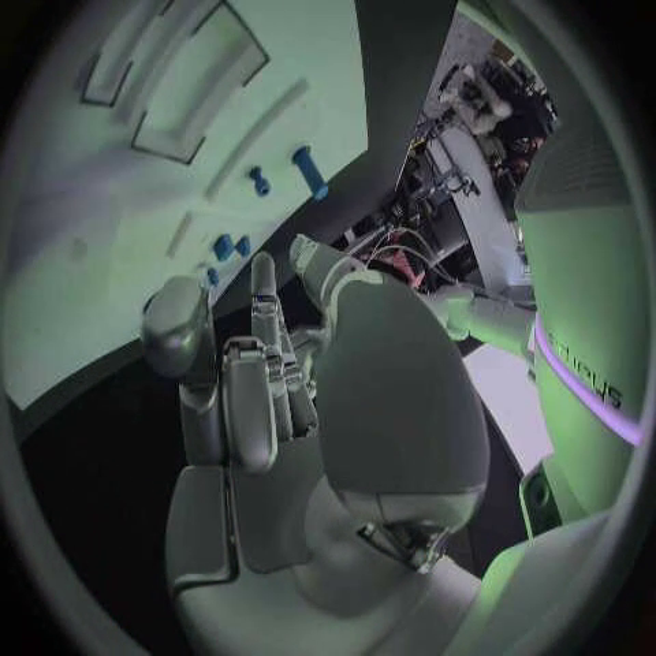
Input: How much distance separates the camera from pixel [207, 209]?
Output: roughly 13.8cm
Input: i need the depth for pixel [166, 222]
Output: roughly 11.0cm
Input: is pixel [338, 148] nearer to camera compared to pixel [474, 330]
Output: yep
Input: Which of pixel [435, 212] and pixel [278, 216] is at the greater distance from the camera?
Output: pixel [435, 212]
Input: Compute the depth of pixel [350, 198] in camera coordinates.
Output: roughly 38.4cm
